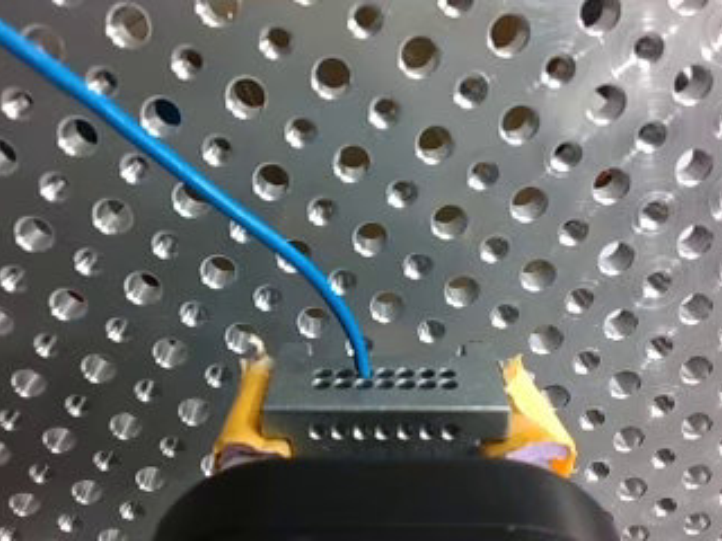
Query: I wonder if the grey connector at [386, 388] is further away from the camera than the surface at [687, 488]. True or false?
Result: false
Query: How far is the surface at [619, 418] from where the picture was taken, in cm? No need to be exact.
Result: 20 cm
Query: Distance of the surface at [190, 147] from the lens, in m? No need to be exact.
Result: 0.16 m
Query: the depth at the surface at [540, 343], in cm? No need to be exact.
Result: 19 cm
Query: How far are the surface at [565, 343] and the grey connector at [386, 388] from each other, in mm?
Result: 86 mm
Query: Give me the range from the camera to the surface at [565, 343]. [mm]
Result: 186 mm
